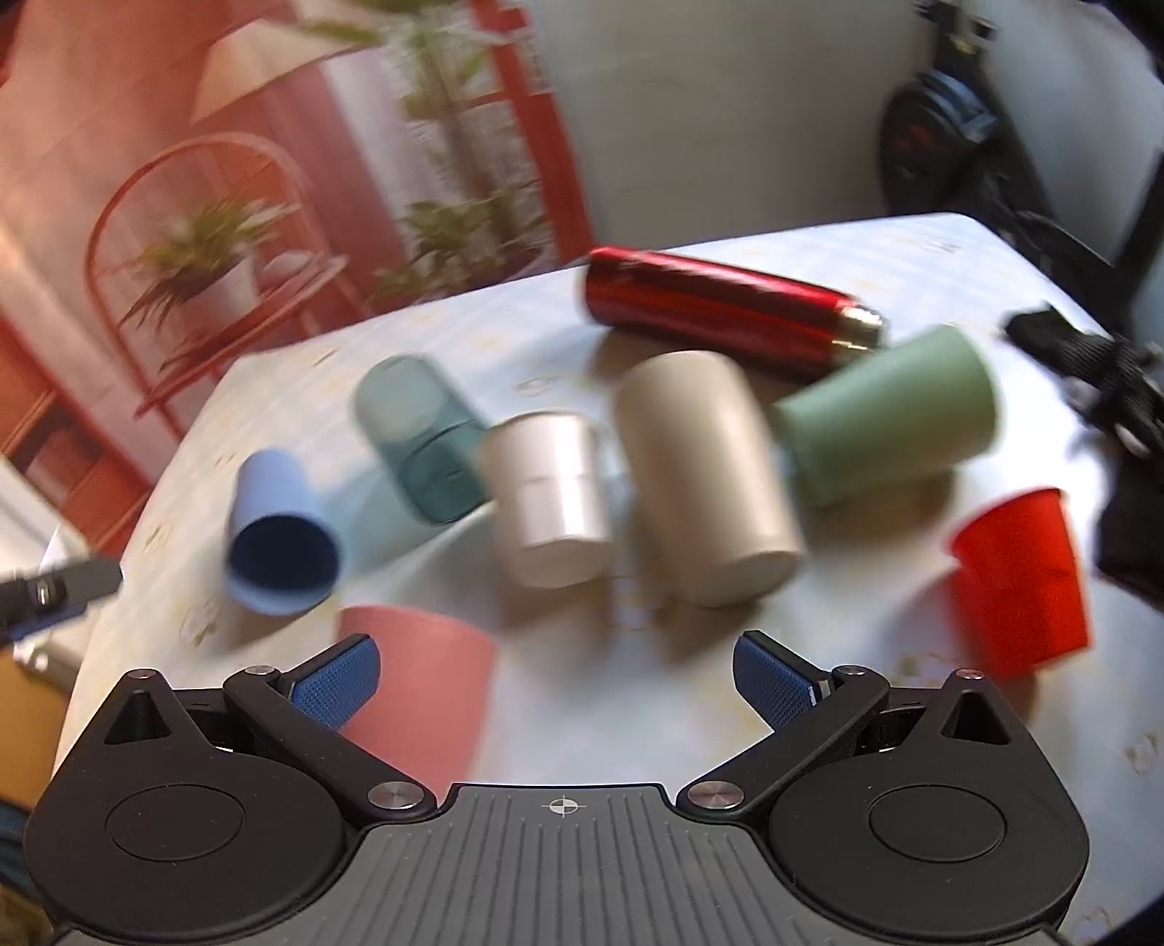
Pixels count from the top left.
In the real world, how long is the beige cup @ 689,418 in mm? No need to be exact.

Around 120mm long.

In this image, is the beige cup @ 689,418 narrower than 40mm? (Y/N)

N.

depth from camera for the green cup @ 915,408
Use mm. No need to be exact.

Maybe 210mm.

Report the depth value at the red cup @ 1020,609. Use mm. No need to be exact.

154mm, roughly.

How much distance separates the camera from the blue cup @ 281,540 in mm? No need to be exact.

It's 334mm away.

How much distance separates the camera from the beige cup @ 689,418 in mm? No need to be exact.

About 236mm from the camera.

